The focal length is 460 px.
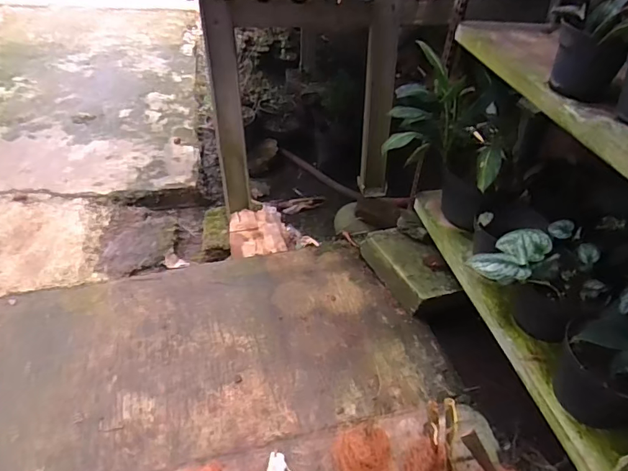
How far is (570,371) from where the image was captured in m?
0.769

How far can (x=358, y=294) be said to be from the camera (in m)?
1.185

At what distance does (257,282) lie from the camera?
1.193 meters

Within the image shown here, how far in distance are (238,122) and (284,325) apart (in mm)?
536

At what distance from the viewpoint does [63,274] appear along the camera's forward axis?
1.239 meters

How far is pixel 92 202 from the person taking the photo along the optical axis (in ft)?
4.801

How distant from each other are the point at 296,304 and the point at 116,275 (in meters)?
0.490

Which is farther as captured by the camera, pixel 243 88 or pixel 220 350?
pixel 243 88

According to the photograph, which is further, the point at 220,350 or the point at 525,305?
the point at 220,350

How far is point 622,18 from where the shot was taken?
59.9 centimetres

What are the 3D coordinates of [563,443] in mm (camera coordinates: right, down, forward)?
(425, 355, 756)

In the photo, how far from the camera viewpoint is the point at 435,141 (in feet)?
3.637

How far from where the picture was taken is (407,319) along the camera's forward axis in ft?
3.677

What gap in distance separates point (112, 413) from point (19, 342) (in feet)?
0.998

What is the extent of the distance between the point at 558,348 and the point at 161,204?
1.193m

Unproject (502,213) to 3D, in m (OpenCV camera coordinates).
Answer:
(0.509, -0.059, 1.209)

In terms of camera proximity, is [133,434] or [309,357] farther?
[309,357]

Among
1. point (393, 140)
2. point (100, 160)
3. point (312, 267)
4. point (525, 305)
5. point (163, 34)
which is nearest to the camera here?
point (525, 305)

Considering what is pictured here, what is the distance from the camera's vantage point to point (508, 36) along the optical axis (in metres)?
0.934

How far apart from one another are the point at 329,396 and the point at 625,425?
532mm

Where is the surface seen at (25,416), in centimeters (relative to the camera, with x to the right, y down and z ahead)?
(-53.4, 33.7, 91.8)

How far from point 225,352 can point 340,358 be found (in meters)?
0.254

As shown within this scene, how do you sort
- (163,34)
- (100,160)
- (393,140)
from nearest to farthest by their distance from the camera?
1. (393,140)
2. (100,160)
3. (163,34)
